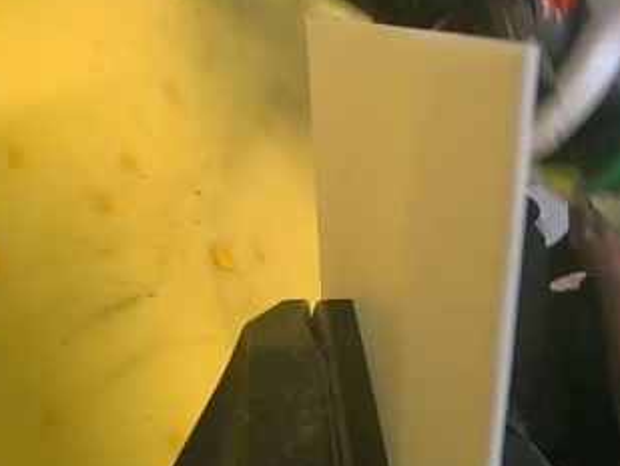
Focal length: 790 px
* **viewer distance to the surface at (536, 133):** 228 mm
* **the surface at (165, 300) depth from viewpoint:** 173 mm
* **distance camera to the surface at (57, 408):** 136 mm
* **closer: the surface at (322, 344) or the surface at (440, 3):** the surface at (322, 344)
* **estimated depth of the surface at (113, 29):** 192 mm
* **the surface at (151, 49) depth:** 204 mm
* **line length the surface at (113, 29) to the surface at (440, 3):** 85 mm
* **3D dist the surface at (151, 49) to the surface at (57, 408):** 103 mm
